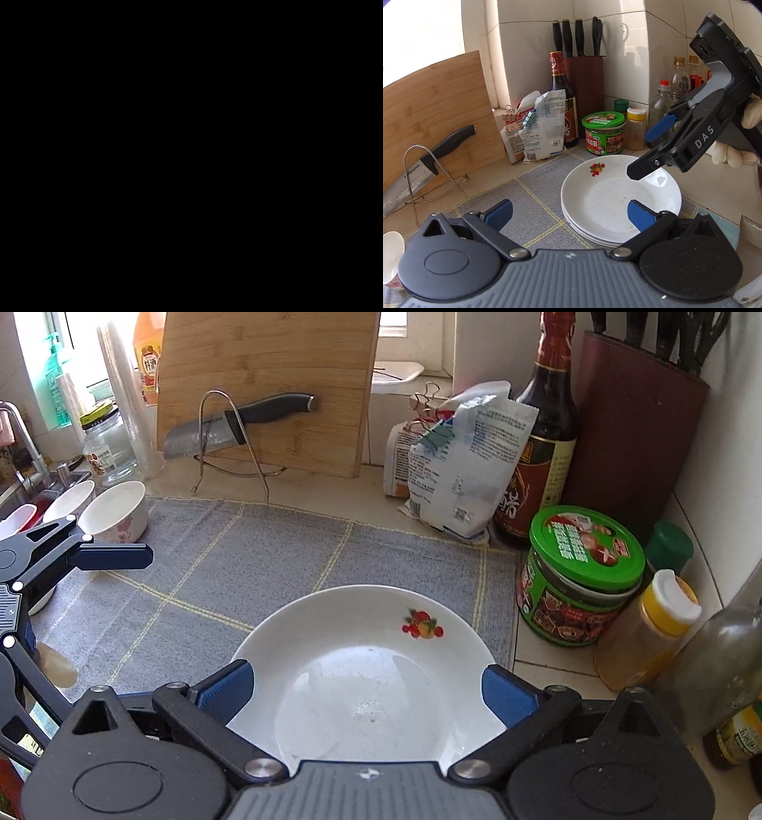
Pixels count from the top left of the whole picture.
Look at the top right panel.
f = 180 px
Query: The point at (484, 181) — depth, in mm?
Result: around 363 millimetres
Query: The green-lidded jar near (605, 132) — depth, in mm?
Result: around 378 millimetres
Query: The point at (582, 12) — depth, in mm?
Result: around 404 millimetres
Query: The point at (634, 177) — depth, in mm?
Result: around 171 millimetres
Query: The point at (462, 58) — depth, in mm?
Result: around 277 millimetres
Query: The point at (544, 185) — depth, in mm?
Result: around 340 millimetres
